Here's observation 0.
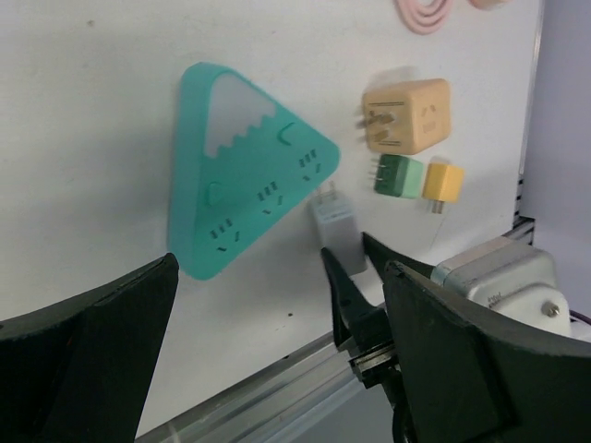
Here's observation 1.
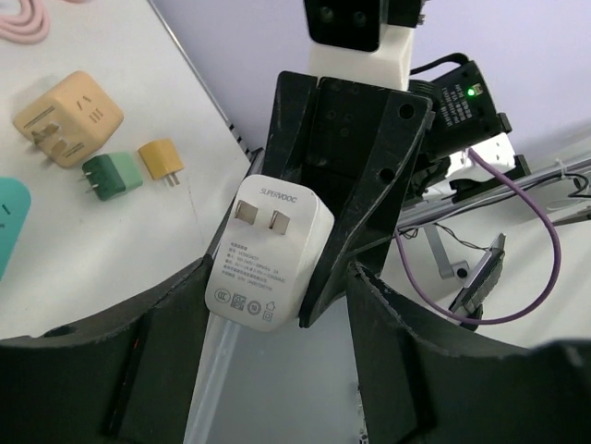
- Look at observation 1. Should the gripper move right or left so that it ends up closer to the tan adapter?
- Left
